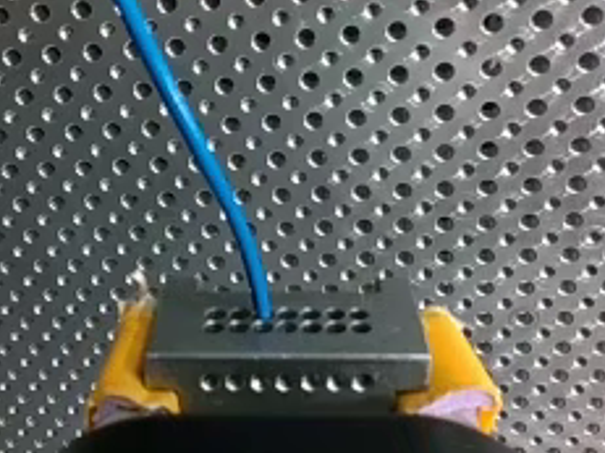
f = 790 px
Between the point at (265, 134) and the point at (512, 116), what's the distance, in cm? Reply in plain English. The Euclidean distance from the point at (265, 134) to the point at (512, 116) measures 11.4 centimetres.
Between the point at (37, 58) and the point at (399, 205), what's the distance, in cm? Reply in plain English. The Euclidean distance from the point at (37, 58) to the point at (399, 205) measures 18.8 centimetres.
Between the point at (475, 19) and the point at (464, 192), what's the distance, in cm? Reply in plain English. The Euclidean distance from the point at (475, 19) to the point at (464, 192) measures 8.5 centimetres.
